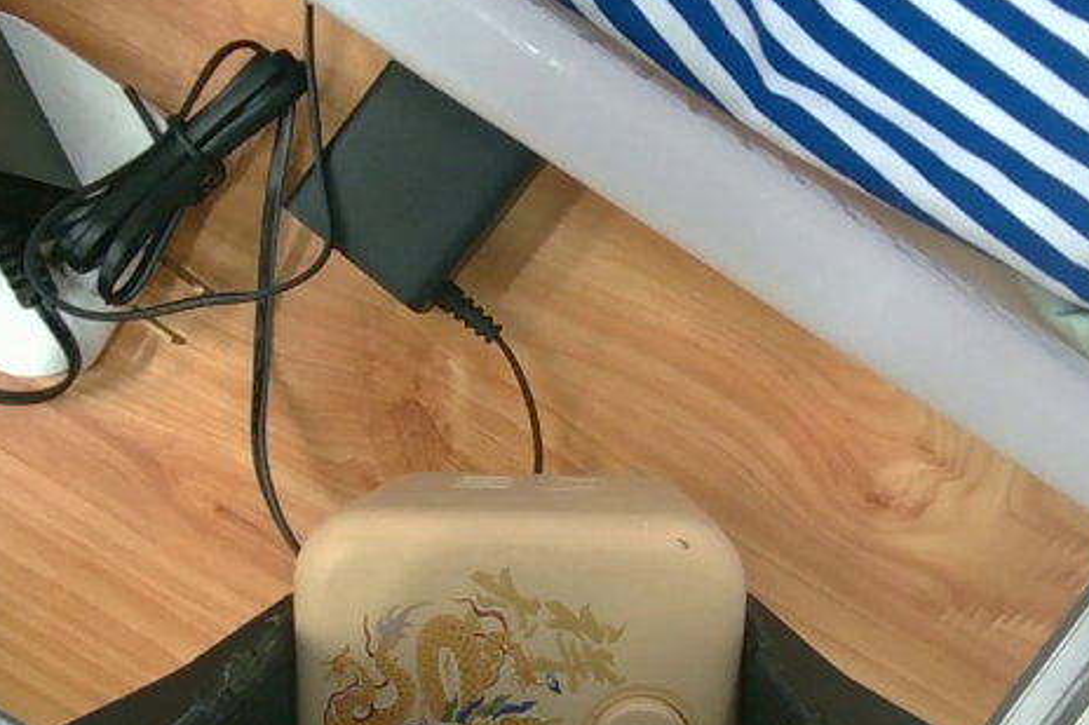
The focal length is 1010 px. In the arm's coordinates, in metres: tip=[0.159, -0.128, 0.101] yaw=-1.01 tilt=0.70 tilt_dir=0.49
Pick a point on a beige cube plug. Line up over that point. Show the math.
Beige cube plug: at (519, 606)
Spot straight below the gripper: (523, 617)
Gap right in the picture ≈ -0.001 m
Gap up in the picture ≈ 0.012 m
Picture right, in the arm's axes = (cos(yaw), sin(yaw)) = (cos(-1.01), sin(-1.01)) = (0.532, -0.847)
Picture up, in the arm's axes = (-sin(yaw), cos(yaw)) = (0.847, 0.532)
Move = gap right · picture right + gap up · picture up = -0.001 · (0.532, -0.847) + 0.012 · (0.847, 0.532) = (0.010, 0.007) m
Goal = tip + move = (0.159, -0.128) + (0.010, 0.007) = (0.169, -0.121) m
Distance to move = √(0.010² + 0.007²) = 0.012 m
Lined up before the move (within 0.02 m)? 0.012 < 0.02, so yes
